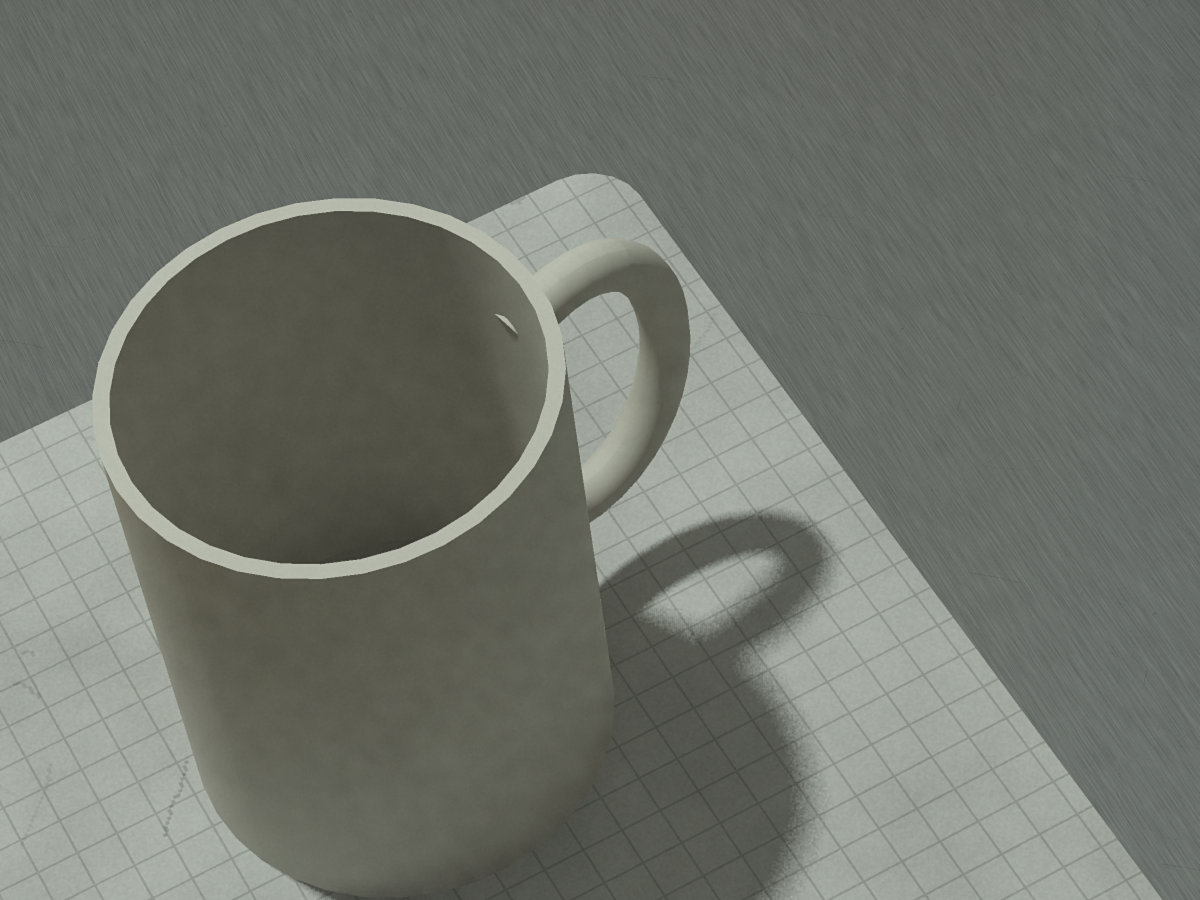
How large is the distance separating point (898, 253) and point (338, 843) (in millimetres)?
1317

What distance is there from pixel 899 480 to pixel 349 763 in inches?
49.04

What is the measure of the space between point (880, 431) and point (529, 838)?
1.222 m

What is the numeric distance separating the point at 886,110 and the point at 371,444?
1.341m

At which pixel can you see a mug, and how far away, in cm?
[361, 449], 77.1 cm

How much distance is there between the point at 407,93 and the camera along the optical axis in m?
2.119

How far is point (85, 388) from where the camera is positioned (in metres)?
2.019

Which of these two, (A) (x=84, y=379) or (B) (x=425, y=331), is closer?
(B) (x=425, y=331)

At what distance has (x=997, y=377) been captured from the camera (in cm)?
197.6

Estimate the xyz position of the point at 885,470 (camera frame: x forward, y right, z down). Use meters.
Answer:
(1.948, 0.141, 0.010)

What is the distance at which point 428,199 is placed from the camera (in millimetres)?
2074

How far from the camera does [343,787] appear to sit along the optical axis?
720 mm

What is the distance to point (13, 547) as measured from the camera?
0.808 m

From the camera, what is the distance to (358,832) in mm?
733

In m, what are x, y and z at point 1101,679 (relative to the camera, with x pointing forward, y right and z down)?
(1.866, 0.237, 0.108)

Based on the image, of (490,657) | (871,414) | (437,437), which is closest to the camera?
(490,657)

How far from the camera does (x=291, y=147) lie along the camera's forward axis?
6.901 ft

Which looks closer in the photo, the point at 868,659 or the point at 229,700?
the point at 229,700
